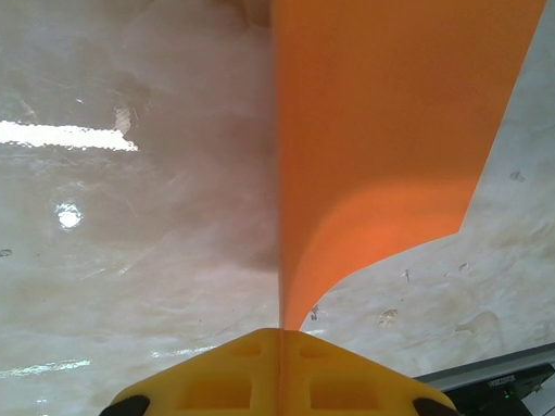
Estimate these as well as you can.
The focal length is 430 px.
Find the distance between the spot at pixel (467,159) and the camera.
A: 19.6 cm B: 11.0 cm
A
Which is closer to the camera if you compare the worktop near (99,202) and the spot at pixel (449,199)?
A: the worktop near (99,202) B: the spot at pixel (449,199)
A
I need to know: is the spot at pixel (373,14) over 5.8 cm from the camera?
A: No B: Yes
B
How far into the scene is the spot at pixel (266,352), counting from the camera?
A: 4.7 cm B: 8.0 cm C: 13.6 cm
B
What's the distance from my viewpoint to the spot at pixel (8,180)?
A: 7.5 cm B: 12.6 cm
B
If I drew a straight line from the worktop near (99,202) to the spot at pixel (502,178), how long would it be?
A: 8.9 cm B: 4.2 cm C: 19.0 cm
C
Looking at this photo, what's the depth of the spot at pixel (543,241)?
A: 28.3 cm B: 47.9 cm
A
